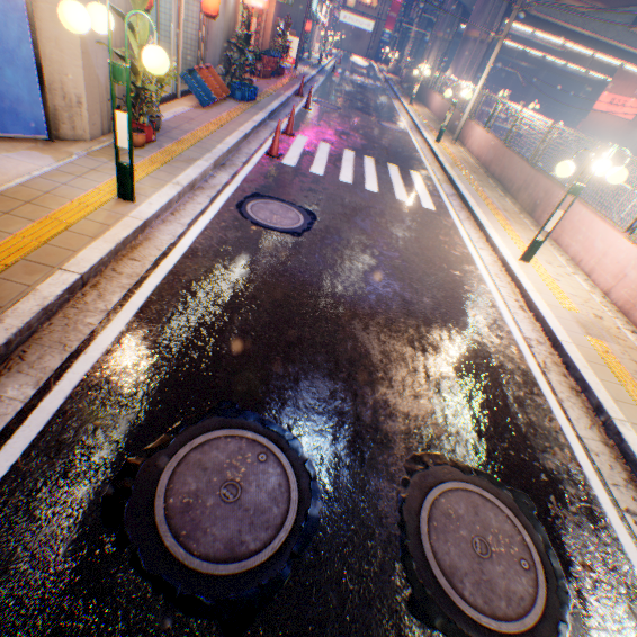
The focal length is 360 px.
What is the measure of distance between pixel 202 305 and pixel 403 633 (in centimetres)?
341

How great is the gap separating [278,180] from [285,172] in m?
0.62

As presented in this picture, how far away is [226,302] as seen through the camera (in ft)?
14.3

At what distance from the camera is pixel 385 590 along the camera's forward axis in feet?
8.43

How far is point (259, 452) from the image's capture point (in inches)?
120

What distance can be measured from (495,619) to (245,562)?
1.81 m

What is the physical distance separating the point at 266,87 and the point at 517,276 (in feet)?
43.9

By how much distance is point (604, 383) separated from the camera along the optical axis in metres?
4.89

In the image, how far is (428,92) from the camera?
26.2 metres

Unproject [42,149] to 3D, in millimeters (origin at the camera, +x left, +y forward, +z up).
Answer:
(4321, 5528, 2656)

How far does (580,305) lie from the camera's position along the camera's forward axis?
660 cm

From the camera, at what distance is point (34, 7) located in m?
4.77

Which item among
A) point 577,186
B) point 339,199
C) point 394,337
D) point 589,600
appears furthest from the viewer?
point 339,199

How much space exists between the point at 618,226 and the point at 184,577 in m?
9.16

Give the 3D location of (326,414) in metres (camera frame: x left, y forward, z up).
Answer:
(-0.08, 3.53, -0.93)

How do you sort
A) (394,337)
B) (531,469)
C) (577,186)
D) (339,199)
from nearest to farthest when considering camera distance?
(531,469) → (394,337) → (577,186) → (339,199)

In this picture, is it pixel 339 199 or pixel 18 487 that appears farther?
pixel 339 199

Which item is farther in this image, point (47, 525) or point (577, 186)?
point (577, 186)

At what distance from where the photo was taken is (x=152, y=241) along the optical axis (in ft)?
15.9

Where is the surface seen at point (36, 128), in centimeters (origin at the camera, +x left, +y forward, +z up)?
(435, 545, 294)

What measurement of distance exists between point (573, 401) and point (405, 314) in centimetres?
239

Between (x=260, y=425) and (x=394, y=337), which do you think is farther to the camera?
(x=394, y=337)

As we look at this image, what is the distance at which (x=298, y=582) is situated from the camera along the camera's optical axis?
97.0 inches
